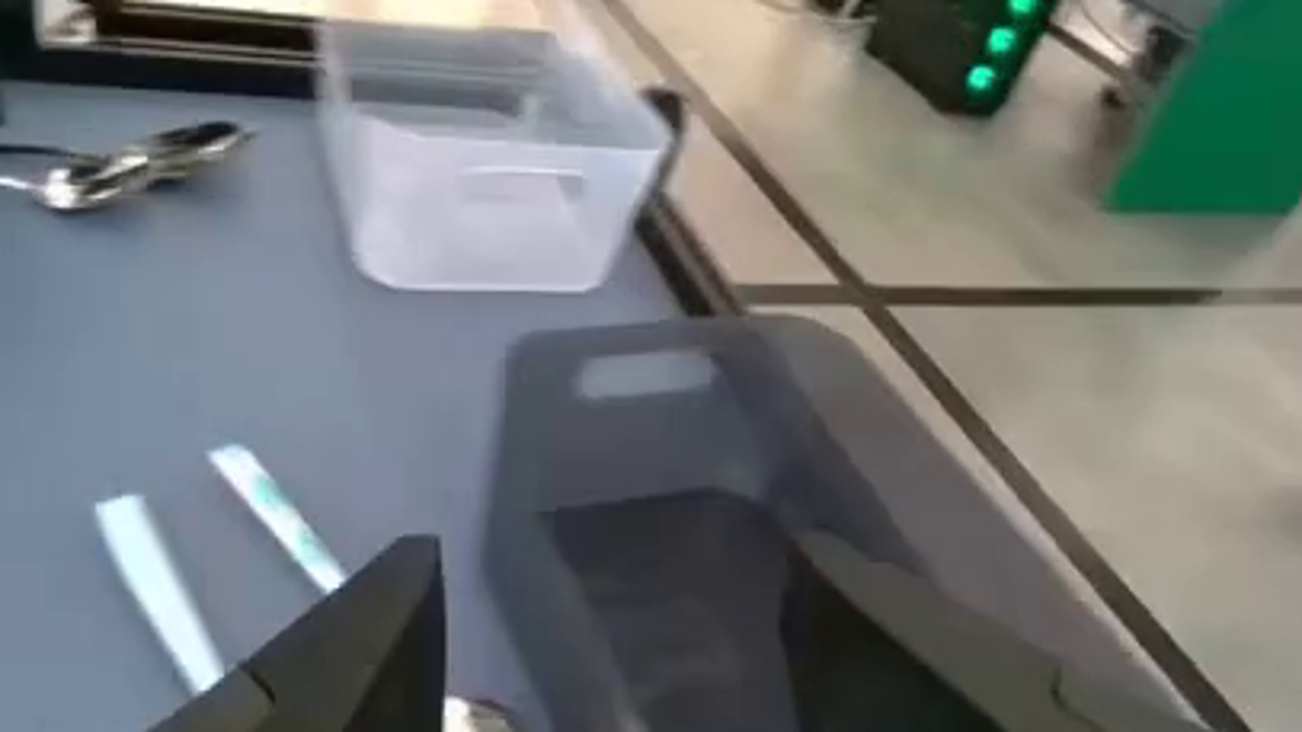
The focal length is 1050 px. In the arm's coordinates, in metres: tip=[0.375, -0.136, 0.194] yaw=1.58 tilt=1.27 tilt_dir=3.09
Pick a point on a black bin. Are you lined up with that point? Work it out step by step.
Black bin: at (730, 618)
Going straight down, the gripper lands: below the picture
Error right in the picture ≈ 0.113 m
Error up in the picture ≈ 0.178 m
Picture right, in the arm's axes = (cos(yaw), sin(yaw)) = (cos(1.58), sin(1.58)) = (-0.009, 1.000)
Picture up, in the arm's axes = (-sin(yaw), cos(yaw)) = (-1.000, -0.009)
Move = error right * picture right + error up * picture up = 0.113 * (-0.009, 1.000) + 0.178 * (-1.000, -0.009) = (-0.179, 0.111) m
New position = tip + move = (0.375, -0.136) + (-0.179, 0.111) = (0.196, -0.025) m
Distance to move = sqrt((-0.179)^2 + 0.111^2) = 0.211 m
Lined up (within 0.02 m)? 0.211 >= 0.02, so no
